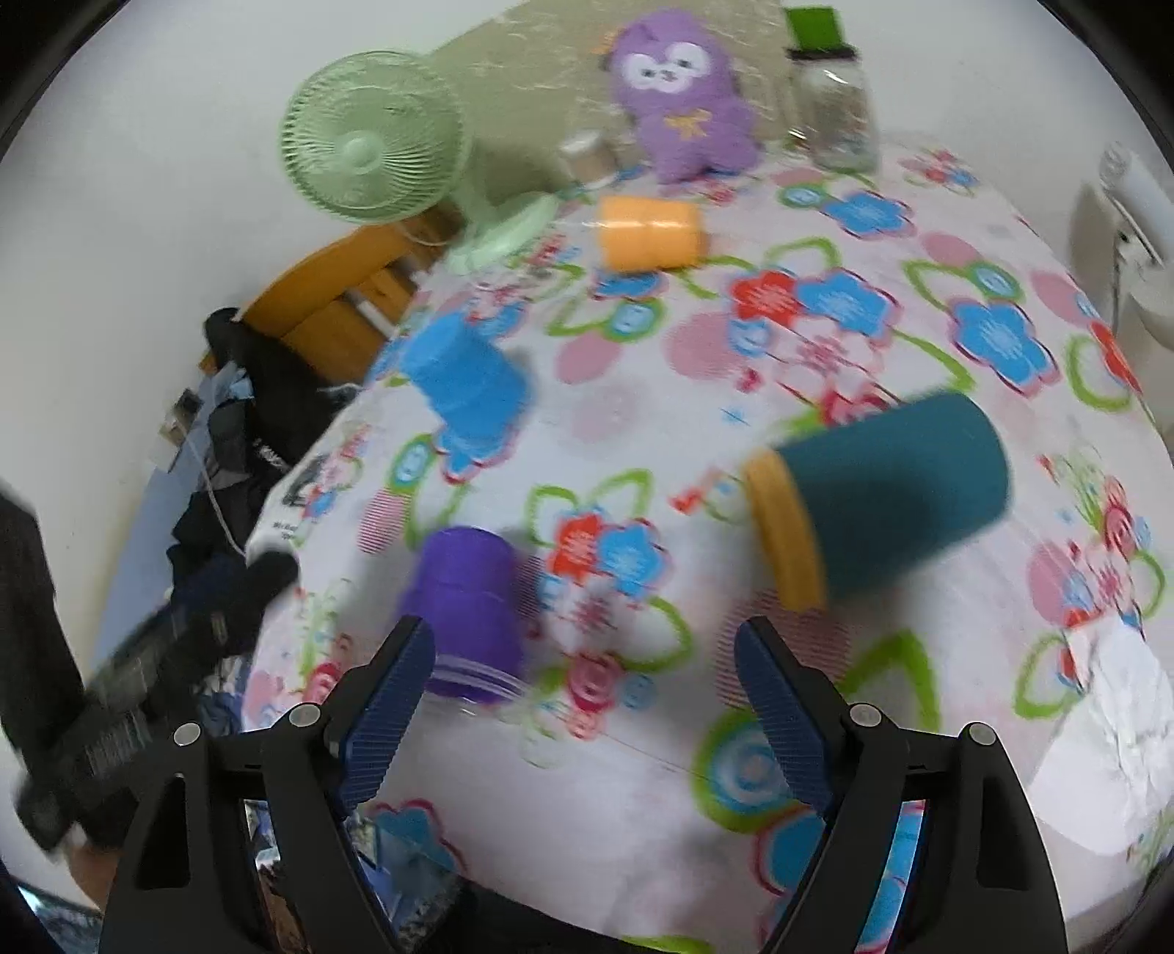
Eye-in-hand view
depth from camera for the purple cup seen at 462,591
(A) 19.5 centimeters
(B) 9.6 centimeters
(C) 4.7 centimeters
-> A
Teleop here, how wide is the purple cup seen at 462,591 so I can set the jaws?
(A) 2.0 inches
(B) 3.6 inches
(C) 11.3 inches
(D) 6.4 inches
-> A
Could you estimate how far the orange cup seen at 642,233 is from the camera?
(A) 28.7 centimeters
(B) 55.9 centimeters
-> A
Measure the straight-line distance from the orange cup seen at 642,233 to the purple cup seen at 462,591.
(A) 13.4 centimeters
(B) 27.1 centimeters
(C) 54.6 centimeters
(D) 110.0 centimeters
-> B
